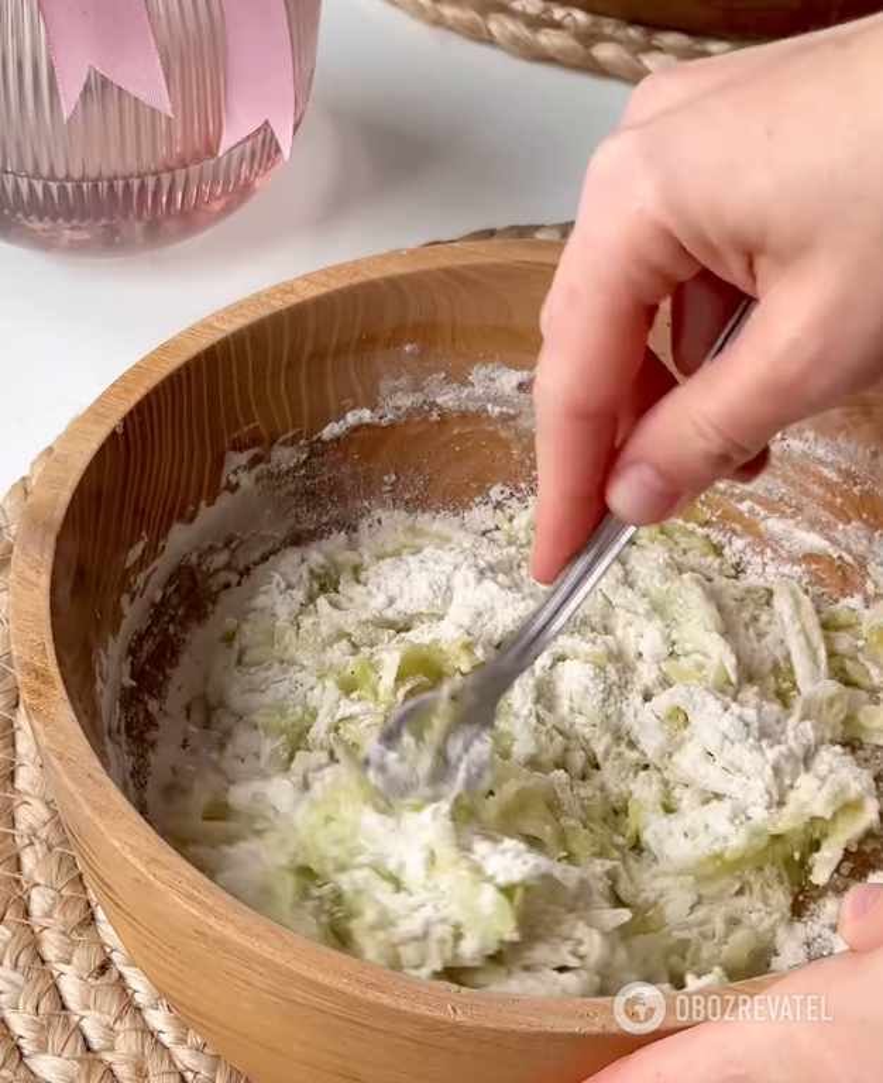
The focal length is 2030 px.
Operator: I'd like the distance from the camera to the fork handle at (x=587, y=563). Use centimetres. Answer in JSON.
Robot: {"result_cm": 46.3}
Operator: I'd like the distance from the camera to the metal fork. Use centimetres. Answer in JSON.
Robot: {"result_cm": 47.4}
Operator: I'd like the distance from the camera to the surface at (x=350, y=103). Use centimetres. Answer in JSON.
Robot: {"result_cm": 67.9}
Operator: I'd like the distance from the camera to the surface at (x=57, y=207). Use centimetres. Answer in JSON.
Robot: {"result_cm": 56.9}
Operator: I'd like the distance from the camera to the surface at (x=161, y=650). Use centimetres. Answer in JSON.
Robot: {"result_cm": 49.0}
Operator: I'd like the distance from the camera to the surface at (x=814, y=532). Use centimetres. Answer in JSON.
Robot: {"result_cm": 52.9}
